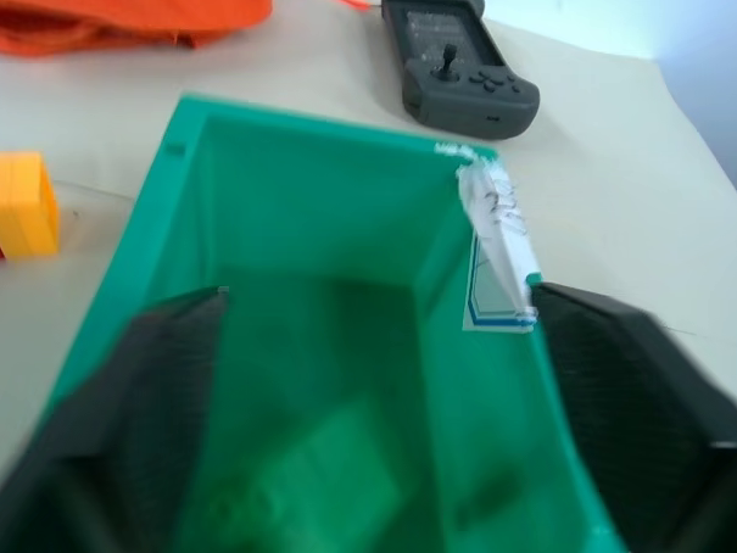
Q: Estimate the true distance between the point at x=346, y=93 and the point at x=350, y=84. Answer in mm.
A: 14mm
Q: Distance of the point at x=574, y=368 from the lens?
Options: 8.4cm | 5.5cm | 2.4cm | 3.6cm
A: 8.4cm
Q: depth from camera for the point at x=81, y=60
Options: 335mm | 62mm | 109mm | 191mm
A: 335mm
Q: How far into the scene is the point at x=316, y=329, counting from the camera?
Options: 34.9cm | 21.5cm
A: 21.5cm
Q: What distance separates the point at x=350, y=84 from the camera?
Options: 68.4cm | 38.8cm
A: 38.8cm
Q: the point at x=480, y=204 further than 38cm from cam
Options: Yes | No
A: No
